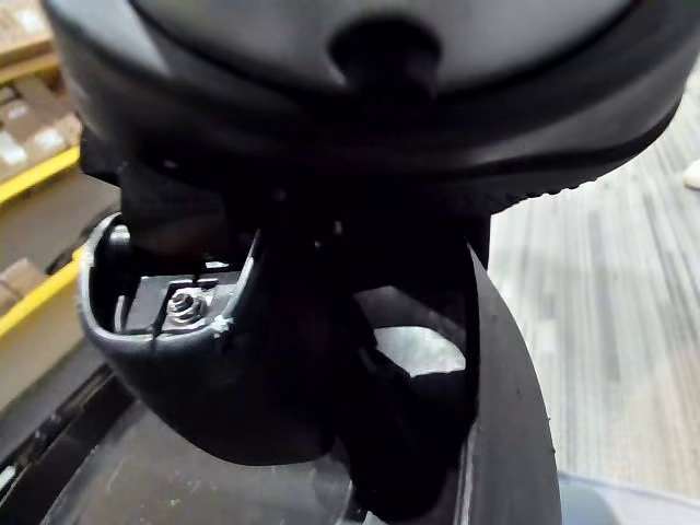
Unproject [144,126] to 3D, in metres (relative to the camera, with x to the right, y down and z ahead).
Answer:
(-0.034, -0.022, 0.052)

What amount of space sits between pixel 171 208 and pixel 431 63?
49 mm

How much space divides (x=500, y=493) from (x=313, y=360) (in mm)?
43

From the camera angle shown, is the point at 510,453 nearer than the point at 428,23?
No

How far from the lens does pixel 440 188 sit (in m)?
0.066

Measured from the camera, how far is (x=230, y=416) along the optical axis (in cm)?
6.0

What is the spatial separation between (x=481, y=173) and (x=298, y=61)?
38 millimetres

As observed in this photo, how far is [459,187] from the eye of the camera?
0.066 metres

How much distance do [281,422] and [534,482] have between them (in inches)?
2.15

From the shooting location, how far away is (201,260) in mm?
62

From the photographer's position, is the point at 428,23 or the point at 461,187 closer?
the point at 428,23

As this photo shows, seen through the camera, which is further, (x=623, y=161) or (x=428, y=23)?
(x=623, y=161)

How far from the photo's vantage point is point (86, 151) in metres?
0.063

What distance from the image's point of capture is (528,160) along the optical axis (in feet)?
0.200

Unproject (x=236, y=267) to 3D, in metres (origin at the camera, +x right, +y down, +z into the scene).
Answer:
(-0.022, 0.000, 0.061)

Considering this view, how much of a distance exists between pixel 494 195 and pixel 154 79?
0.208 feet

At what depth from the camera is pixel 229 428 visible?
2.43 inches

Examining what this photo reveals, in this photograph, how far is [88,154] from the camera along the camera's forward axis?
0.208 ft

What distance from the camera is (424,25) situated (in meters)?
0.044

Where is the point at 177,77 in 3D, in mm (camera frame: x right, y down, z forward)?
(-25, -27, 47)
